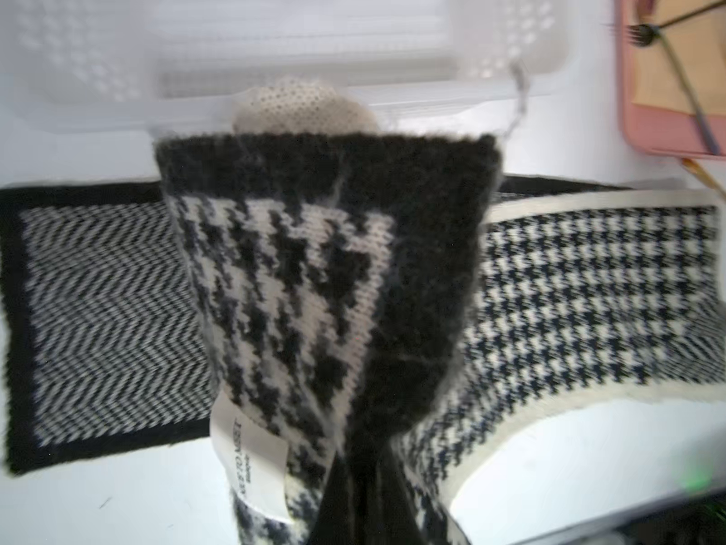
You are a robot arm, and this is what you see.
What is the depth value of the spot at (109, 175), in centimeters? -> 24.5 centimeters
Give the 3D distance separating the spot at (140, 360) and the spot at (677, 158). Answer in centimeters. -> 56.7 centimeters
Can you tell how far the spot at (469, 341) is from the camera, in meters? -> 0.293 meters
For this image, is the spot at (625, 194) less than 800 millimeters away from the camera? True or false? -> True
